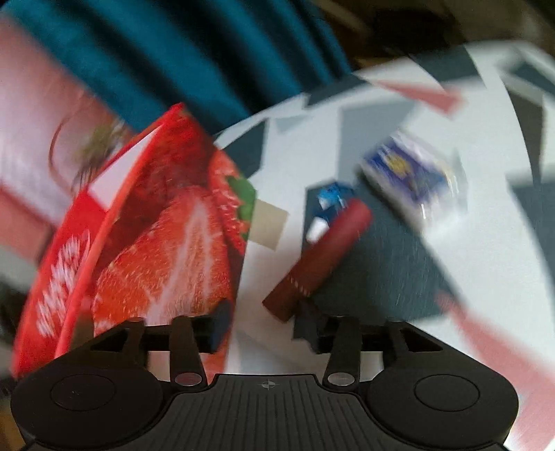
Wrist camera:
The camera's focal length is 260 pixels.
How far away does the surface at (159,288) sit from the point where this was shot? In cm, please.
15.4

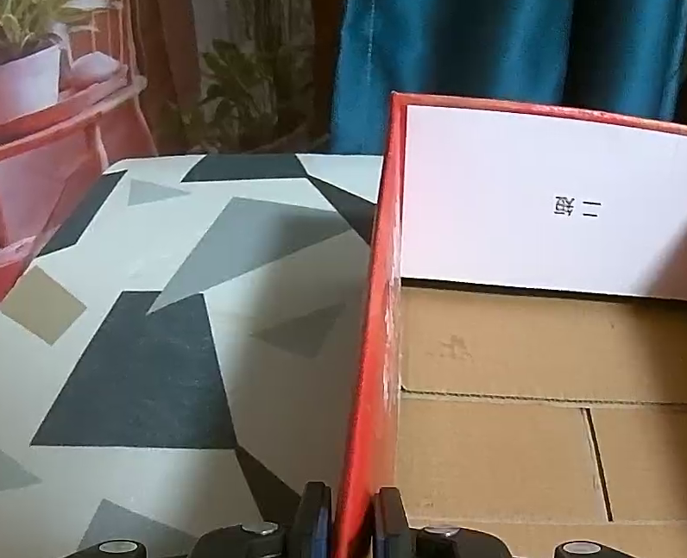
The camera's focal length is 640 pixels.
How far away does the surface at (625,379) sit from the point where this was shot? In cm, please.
33.5

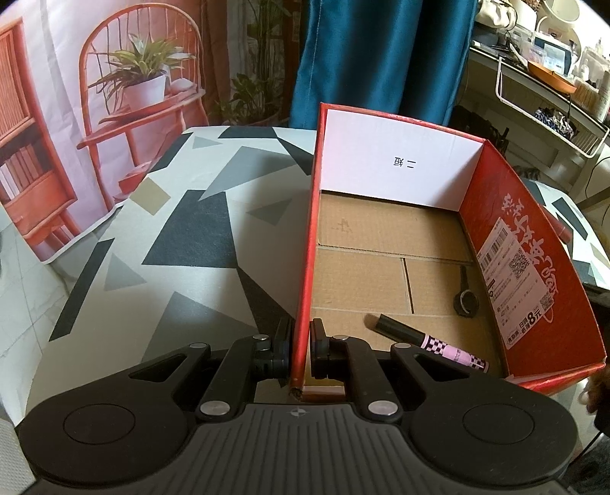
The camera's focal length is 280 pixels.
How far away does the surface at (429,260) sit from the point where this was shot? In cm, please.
31.4

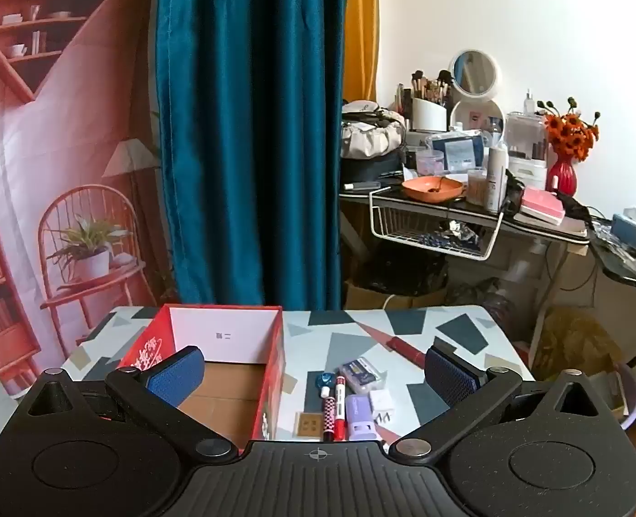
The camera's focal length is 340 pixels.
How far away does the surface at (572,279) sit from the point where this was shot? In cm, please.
106.7

